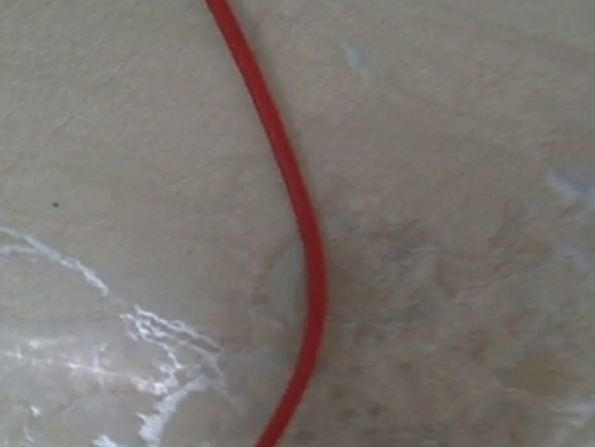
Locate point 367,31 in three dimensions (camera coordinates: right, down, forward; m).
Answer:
(0.012, -0.032, 0.120)

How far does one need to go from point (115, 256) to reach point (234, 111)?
0.034m

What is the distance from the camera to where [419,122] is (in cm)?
12.1

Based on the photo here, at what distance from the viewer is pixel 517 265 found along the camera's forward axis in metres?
0.120

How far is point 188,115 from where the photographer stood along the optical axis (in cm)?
12.6

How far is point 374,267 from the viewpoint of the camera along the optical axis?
0.406 feet

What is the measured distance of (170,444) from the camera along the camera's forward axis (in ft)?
0.433

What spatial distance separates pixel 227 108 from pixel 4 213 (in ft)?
0.151

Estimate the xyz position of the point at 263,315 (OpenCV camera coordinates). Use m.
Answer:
(-0.006, 0.017, 0.127)

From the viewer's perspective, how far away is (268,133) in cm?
12.3

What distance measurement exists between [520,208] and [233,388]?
0.061 meters

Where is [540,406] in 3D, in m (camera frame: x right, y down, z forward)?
(0.044, 0.033, 0.122)

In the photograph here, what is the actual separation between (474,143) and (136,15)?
62mm

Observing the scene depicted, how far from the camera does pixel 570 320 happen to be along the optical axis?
120 mm

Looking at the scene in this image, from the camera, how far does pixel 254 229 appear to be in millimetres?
126

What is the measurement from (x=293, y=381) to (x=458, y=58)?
6.3 centimetres

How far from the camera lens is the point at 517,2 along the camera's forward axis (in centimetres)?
11.7
